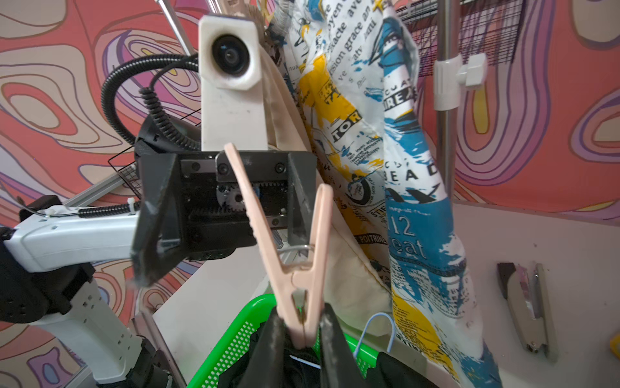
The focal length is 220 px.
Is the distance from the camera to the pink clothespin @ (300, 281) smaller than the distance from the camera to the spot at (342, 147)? Yes.
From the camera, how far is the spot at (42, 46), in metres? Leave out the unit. 0.501
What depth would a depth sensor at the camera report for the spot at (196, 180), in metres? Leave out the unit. 0.160
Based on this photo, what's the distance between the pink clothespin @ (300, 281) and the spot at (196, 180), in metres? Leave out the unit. 0.112
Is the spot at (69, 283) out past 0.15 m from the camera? Yes.
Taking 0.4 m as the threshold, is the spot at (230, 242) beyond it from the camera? No.
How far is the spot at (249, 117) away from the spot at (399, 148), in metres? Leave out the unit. 0.113
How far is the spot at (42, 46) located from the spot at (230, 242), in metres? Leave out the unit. 0.732
